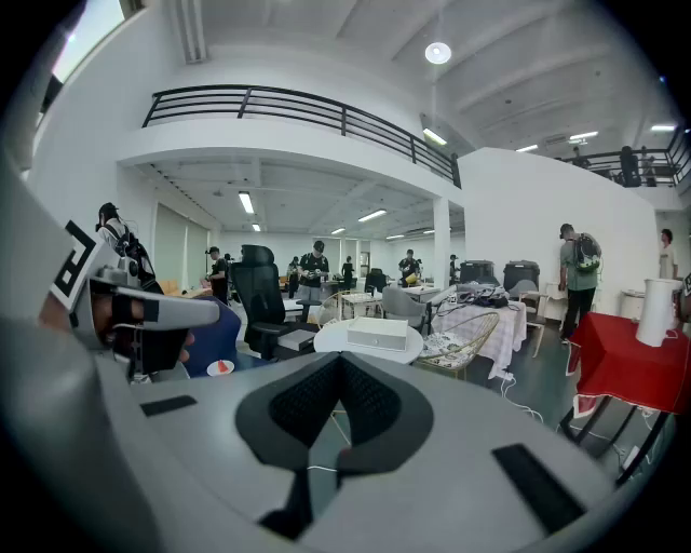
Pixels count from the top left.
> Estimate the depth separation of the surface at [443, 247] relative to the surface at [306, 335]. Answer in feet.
Around 6.1 ft
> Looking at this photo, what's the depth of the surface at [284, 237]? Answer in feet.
Around 18.6 ft
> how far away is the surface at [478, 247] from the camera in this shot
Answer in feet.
Around 9.6 ft
